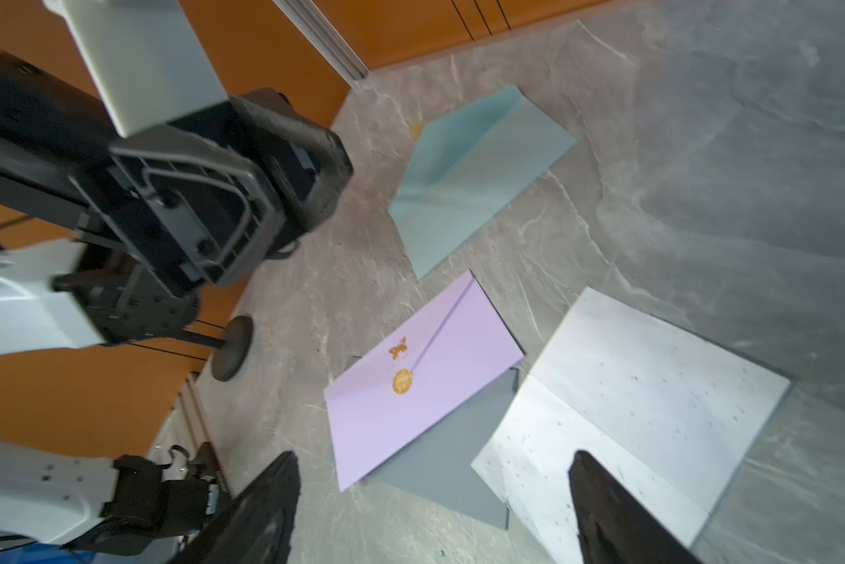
1. If the white paper at [631, 392] were pushed sideways toward the image's middle, would it go right or left?
left
2. Is the left half of the image free of the white paper at [631, 392]?
yes
